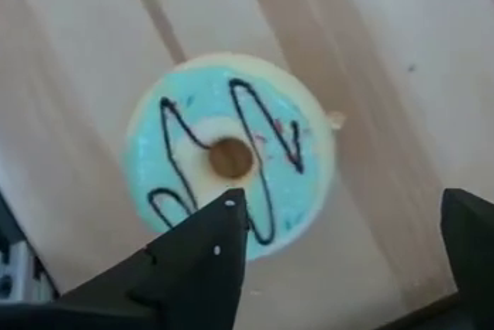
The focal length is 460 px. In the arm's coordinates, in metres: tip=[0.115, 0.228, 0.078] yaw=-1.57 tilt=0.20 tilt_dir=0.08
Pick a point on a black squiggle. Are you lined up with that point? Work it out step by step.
Black squiggle: pixel (259, 160)
Going straight down, the gripper lands at: (332, 147)
Error right in the image ≈ -0.027 m
Error up in the image ≈ -0.004 m
Image right, in the arm's axes = (cos(yaw), sin(yaw)) = (cos(-1.57), sin(-1.57)) = (0.001, -1.000)
Image up, in the arm's axes = (-sin(yaw), cos(yaw)) = (1.000, 0.001)
Move = error right × image right + error up × image up = -0.027 × (0.001, -1.000) + (-0.004) × (1.000, 0.001) = (-0.004, 0.027) m
Goal = tip + move = (0.115, 0.228) + (-0.004, 0.027) = (0.111, 0.255) m
Length of the move = √((-0.004)² + 0.027²) = 0.027 m
Lined up (within 0.02 m)? 0.027 ≥ 0.02, so no
